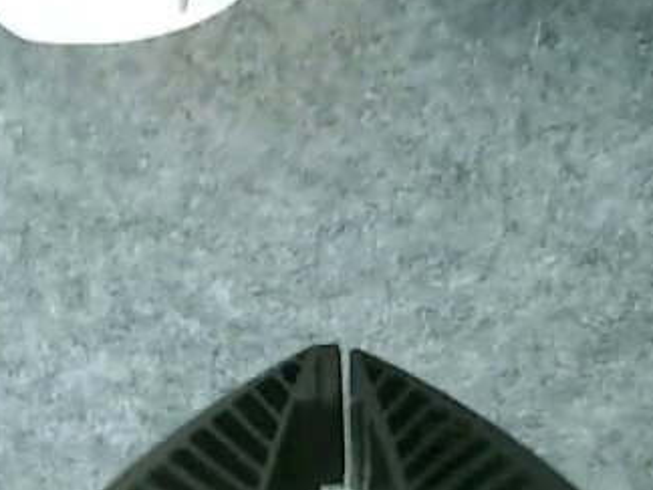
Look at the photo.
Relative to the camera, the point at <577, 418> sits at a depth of 21 cm.
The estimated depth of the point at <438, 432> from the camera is 11 cm.
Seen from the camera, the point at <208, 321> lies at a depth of 22 cm.
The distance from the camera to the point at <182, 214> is 21 cm.
